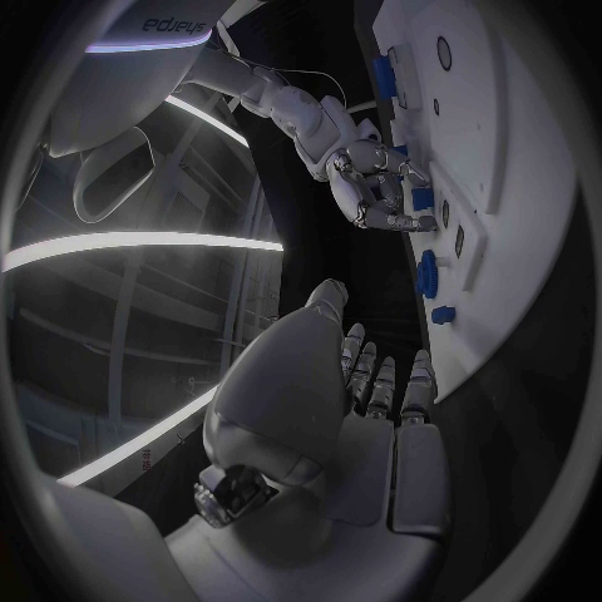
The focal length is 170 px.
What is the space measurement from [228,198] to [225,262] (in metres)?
0.978

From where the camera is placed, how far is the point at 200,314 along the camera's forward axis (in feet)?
6.293

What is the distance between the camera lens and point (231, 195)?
280.2 centimetres

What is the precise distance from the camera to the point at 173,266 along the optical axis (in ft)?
6.132

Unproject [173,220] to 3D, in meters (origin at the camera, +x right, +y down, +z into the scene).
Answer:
(-1.761, -0.884, 1.842)

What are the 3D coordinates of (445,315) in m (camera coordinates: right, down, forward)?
(0.124, 0.010, 0.121)

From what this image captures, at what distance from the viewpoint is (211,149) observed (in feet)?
7.468

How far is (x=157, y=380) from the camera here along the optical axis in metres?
1.619

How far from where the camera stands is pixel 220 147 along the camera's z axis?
2437 mm

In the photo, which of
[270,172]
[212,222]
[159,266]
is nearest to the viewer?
[270,172]

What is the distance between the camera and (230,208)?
278.9cm

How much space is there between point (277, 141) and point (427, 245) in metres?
1.296

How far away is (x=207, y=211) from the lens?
7.721ft

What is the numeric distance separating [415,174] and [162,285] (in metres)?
2.445

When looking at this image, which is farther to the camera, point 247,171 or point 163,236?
point 247,171

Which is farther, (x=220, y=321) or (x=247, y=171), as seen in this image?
(x=247, y=171)

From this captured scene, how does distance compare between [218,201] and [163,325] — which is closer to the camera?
[163,325]

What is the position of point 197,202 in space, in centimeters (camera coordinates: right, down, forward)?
(-161.4, -120.4, 216.3)

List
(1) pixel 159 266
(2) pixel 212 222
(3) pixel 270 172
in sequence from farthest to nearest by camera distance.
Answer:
(2) pixel 212 222 > (1) pixel 159 266 > (3) pixel 270 172

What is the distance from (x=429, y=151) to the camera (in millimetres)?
126

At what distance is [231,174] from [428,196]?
3532mm

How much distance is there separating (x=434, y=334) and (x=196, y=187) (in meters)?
3.004

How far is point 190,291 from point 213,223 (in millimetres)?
1006
